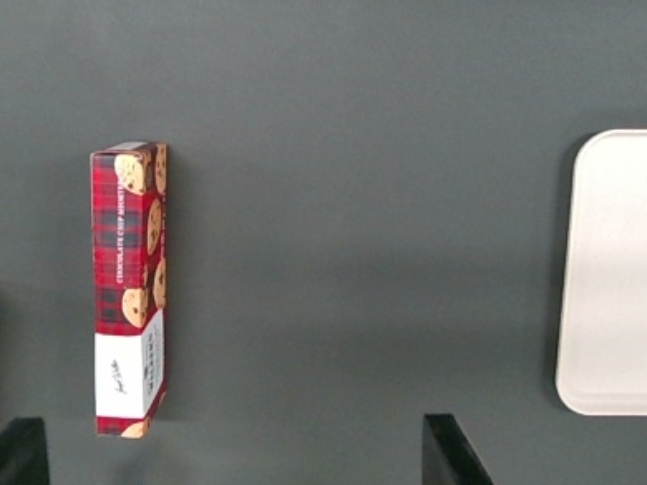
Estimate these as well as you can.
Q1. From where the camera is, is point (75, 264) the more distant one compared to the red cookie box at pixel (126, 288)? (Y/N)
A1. Y

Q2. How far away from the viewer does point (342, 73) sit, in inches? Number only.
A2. 21.7

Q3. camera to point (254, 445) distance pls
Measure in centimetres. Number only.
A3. 62.3

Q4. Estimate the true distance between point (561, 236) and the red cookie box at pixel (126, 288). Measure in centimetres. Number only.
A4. 38.3

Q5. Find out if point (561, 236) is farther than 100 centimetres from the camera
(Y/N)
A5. N

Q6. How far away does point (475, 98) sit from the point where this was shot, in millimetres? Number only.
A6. 563

